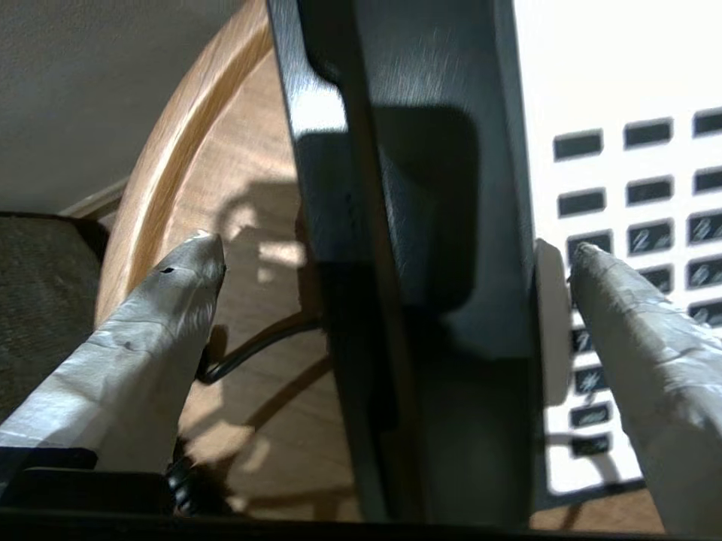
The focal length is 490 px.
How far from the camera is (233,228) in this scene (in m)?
0.200

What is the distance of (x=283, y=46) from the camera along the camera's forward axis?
0.476ft

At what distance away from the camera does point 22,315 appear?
456 mm

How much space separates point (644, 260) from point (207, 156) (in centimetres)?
16.4

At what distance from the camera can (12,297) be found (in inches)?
17.92

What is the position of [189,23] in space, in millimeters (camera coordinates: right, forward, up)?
(-144, 412, 208)

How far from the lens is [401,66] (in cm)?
14.0

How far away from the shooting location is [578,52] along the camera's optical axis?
149 mm

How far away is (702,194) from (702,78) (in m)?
0.035

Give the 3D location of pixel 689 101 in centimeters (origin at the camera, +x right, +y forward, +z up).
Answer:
(10.1, 15.1, 5.2)

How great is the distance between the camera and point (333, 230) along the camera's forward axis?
156 mm

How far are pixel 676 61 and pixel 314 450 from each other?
0.194 metres

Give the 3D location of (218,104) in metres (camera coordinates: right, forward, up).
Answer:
(-0.056, 0.193, 0.066)

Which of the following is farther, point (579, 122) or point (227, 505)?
point (227, 505)

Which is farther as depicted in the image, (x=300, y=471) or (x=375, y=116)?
(x=300, y=471)

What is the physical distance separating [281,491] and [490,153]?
16.6 cm

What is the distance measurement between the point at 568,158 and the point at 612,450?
104 millimetres

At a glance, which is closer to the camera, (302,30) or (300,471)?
(302,30)

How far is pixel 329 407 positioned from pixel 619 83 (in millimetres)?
160

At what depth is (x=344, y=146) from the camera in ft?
0.492

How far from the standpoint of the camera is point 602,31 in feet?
0.485
